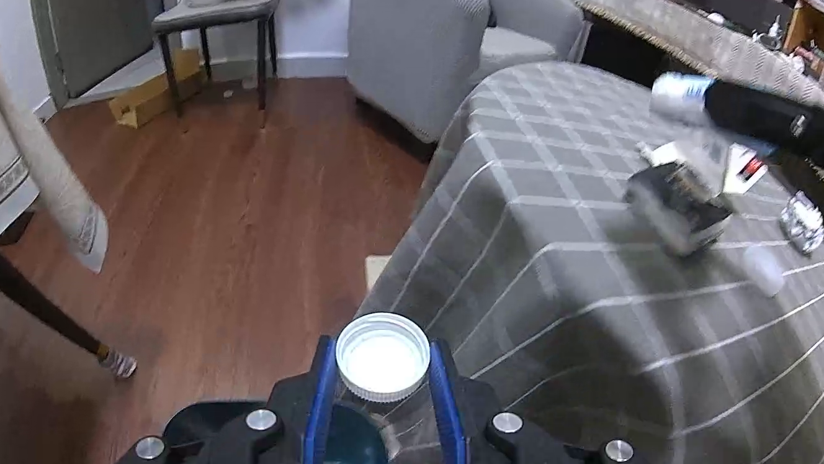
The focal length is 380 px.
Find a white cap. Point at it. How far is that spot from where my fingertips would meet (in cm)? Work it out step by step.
Where the fingertips would meet: pixel (381, 351), depth: about 13.1 cm
White cap: pixel (383, 358), depth: about 12.8 cm
Forward = object depth - fingertip depth = 12.8 - 13.1 = -0.3 cm
Right of the fingertips: about 0.1 cm
Down from the fingertips: about 0.2 cm
Distance = sqrt(forward^2 + right^2 + down^2) = sqrt((-0.3)^2 + 0.1^2 + 0.2^2) = 0.4 cm
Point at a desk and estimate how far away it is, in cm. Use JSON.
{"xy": [603, 288], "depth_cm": 14.4}
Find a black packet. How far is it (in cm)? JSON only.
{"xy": [677, 207], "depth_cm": 15.8}
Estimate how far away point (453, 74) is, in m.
0.860
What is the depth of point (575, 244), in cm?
16.2
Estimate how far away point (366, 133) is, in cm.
122.4
